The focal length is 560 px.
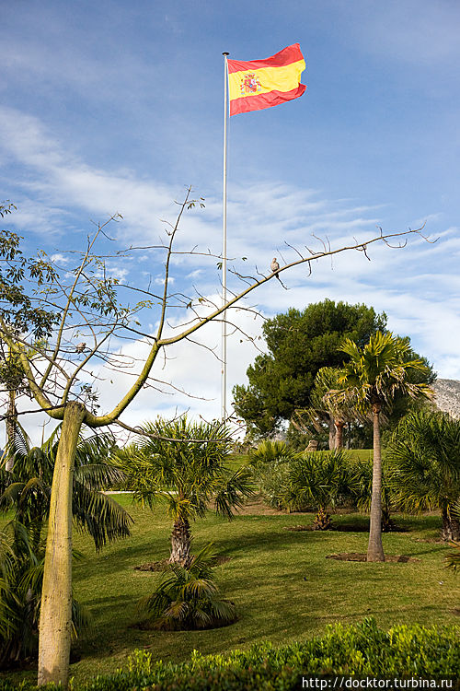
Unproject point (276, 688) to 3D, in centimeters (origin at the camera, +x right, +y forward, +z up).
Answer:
(32, 383, -232)

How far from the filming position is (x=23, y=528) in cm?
786

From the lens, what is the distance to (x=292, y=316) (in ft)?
124

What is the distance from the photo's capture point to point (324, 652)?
4.49m

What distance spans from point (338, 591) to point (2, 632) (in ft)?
19.1

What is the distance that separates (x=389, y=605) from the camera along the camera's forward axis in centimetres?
930

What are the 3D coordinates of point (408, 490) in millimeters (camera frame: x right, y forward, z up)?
(4945, 15695, -4025)

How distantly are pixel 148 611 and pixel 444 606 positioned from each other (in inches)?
189

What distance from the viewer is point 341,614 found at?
8781mm

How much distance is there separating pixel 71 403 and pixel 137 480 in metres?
7.82

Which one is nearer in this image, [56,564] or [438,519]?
[56,564]

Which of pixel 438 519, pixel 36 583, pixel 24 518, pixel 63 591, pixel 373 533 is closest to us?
pixel 63 591

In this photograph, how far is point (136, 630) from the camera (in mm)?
8750

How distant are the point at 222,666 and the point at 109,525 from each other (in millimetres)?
6174

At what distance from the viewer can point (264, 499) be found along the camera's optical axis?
76.5 ft

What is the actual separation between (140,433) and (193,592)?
450 cm

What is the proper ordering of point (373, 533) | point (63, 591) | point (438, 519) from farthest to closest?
point (438, 519) → point (373, 533) → point (63, 591)

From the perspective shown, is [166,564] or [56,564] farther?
[166,564]

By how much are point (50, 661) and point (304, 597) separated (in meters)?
6.15

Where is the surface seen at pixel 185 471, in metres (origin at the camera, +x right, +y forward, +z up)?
(-1.00, 12.71, -2.83)

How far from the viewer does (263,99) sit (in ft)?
65.1

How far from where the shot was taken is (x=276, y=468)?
73.1ft
